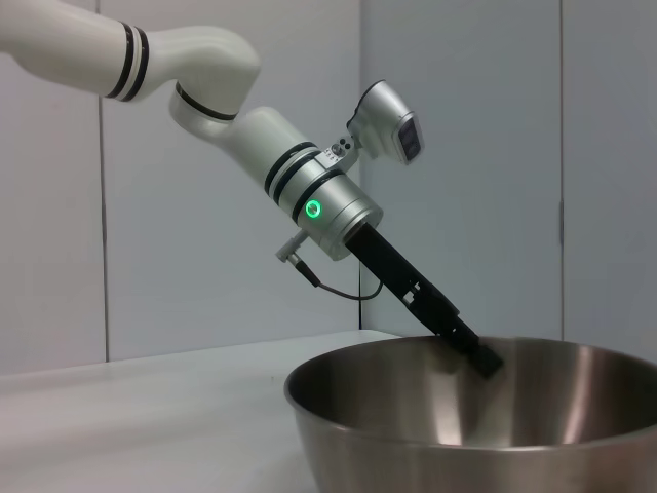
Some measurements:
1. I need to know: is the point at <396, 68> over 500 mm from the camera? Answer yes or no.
yes
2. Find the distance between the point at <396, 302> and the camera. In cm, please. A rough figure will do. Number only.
98
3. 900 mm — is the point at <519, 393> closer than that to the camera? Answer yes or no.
yes
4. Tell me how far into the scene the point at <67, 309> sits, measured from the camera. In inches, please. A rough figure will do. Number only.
31
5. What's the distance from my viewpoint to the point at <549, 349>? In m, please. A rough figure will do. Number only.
0.44
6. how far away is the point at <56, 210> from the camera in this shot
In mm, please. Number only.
767
